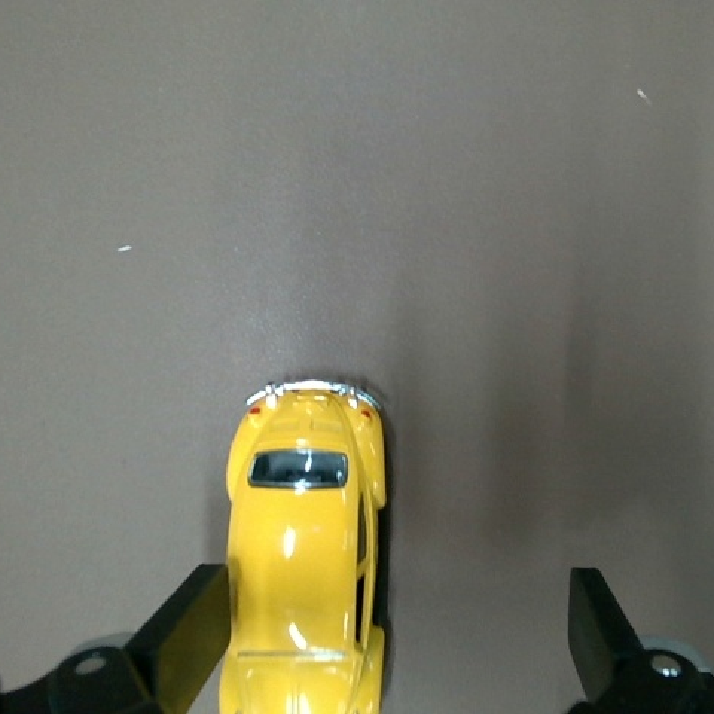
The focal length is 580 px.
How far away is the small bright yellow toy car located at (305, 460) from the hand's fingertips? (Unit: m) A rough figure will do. 0.04 metres.
